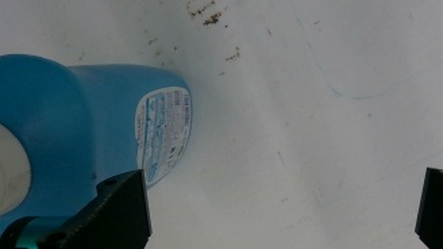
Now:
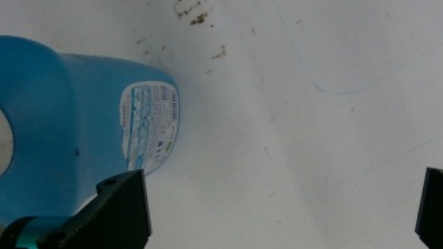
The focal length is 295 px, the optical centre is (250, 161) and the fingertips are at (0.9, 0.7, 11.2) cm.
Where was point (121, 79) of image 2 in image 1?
[136, 90]
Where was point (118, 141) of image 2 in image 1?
[133, 155]
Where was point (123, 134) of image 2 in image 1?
[138, 147]
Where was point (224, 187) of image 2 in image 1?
[236, 191]
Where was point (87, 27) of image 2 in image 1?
[97, 27]
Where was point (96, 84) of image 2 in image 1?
[112, 100]
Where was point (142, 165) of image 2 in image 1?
[155, 173]
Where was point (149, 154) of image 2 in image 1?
[162, 162]
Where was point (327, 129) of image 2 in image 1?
[343, 134]
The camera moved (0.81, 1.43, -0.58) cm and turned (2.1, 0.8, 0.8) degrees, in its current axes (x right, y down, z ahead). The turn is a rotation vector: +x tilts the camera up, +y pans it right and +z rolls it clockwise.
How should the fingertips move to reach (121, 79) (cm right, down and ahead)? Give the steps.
Same point in image 1: (136, 90)
Lens distortion: small
Without the rotation = (136, 90) rotated by (-2.1, -0.8, -0.8) degrees = (131, 103)
Parallax in y = 103 - 79 = 24 px
Pixels from centre = 103 - 161 = -58 px
Depth = (focal length × move down - pixels from centre × move ahead) / parallax = (295 × 1.43 - (-58) × (-0.58)) / 24 = (421.85 - 33.64) / 24 = 388.21 / 24 = 16.2 cm
Right of the camera ≈ -7.2 cm
Down from the camera ≈ -4.6 cm
Offset = (right, down, depth) - fingertips = (-7.2, -4.6, 16.2) - (0.9, 0.7, 11.2) = (-8.1, -5.3, 5.0) cm
Between the fingers? no
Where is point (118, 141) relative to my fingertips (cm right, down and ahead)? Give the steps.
Same point in image 1: (133, 155)
Lens distortion: small
Without the rotation = (133, 155) rotated by (-2.1, -0.8, -0.8) degrees = (128, 167)
Parallax in y = 167 - 141 = 26 px
Pixels from centre = 167 - 161 = 6 px
Depth = (focal length × move down - pixels from centre × move ahead) / parallax = (295 × 1.43 - 6 × (-0.58)) / 26 = (421.85 - (-3.48)) / 26 = 425.33 / 26 = 16.4 cm
Right of the camera = (x - centre x) × depth / focal length = (118 - 250) × 16.4 / 295 = -7.3 cm
Down from the camera = (y - centre y) × depth / focal length = (141 - 161) × 16.4 / 295 = -1.1 cm
Offset = (right, down, depth) - fingertips = (-7.3, -1.1, 16.4) - (0.9, 0.7, 11.2) = (-8.2, -1.8, 5.2) cm
Between the fingers? no
